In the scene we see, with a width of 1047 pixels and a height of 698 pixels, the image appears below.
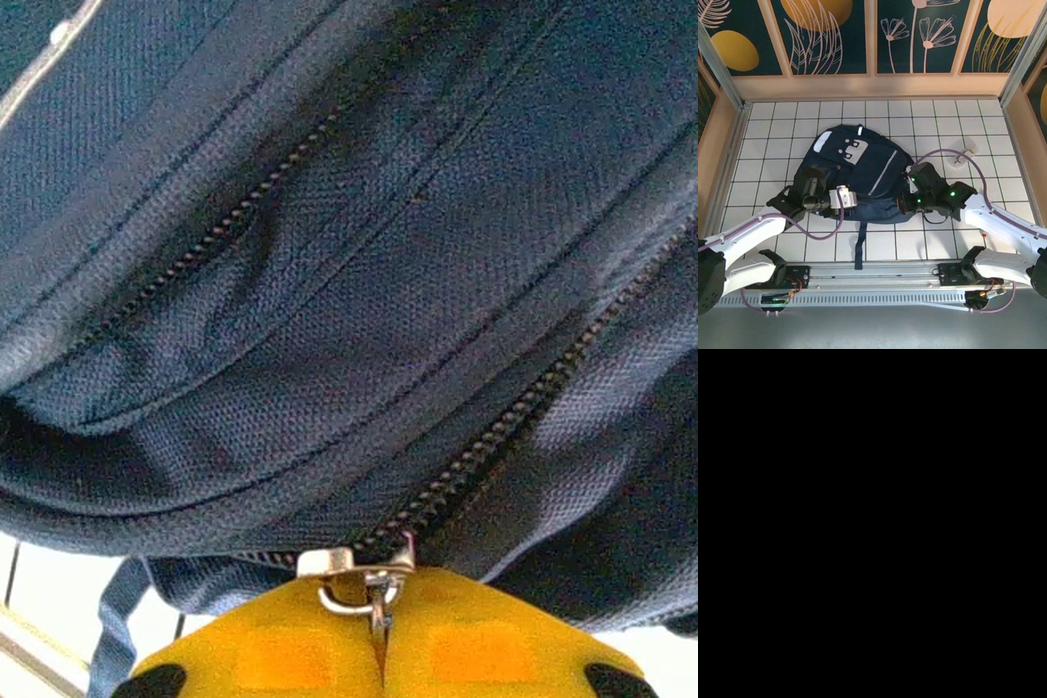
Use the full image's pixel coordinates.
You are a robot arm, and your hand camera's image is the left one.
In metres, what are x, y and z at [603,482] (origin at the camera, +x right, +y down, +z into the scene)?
(0.046, 0.024, 0.111)

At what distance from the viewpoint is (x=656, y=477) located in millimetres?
114

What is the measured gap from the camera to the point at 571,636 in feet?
0.22

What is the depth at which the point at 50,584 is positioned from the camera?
0.945 feet

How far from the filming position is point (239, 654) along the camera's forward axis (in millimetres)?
66

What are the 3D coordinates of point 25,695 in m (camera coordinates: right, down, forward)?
(-0.154, 0.164, 0.296)

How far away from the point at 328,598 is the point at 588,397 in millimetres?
57

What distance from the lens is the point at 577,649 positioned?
63 mm

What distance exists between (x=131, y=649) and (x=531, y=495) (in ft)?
0.73

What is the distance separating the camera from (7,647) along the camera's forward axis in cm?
30.1

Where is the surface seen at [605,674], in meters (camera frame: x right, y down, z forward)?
(0.025, 0.031, 0.059)

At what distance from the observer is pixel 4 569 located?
302mm

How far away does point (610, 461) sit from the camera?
0.11 metres

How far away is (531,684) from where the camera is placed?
0.06 metres

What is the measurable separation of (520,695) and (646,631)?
0.15 m
